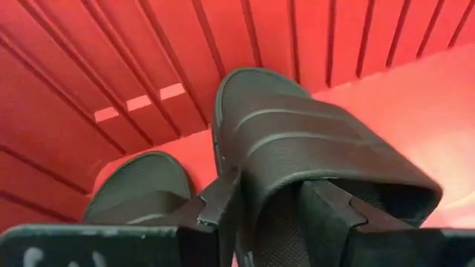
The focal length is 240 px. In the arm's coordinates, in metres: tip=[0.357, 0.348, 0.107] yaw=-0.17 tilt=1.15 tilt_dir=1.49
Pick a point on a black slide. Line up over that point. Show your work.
Black slide: pixel (312, 148)
Where the gripper would land: (261, 177)
Gap right in the picture ≈ 0.023 m
Gap up in the picture ≈ 0.003 m
Picture right, in the arm's axes = (cos(yaw), sin(yaw)) = (cos(-0.17), sin(-0.17)) = (0.986, -0.169)
Picture up, in the arm's axes = (-sin(yaw), cos(yaw)) = (0.169, 0.986)
Move = gap right · picture right + gap up · picture up = 0.023 · (0.986, -0.169) + 0.003 · (0.169, 0.986) = (0.023, -0.001) m
Target = tip + move = (0.357, 0.348) + (0.023, -0.001) = (0.380, 0.347) m
Distance to move = √(0.023² + (-0.001)²) = 0.023 m
Lined up before the move (within 0.02 m)? 0.023 ≥ 0.02, so no
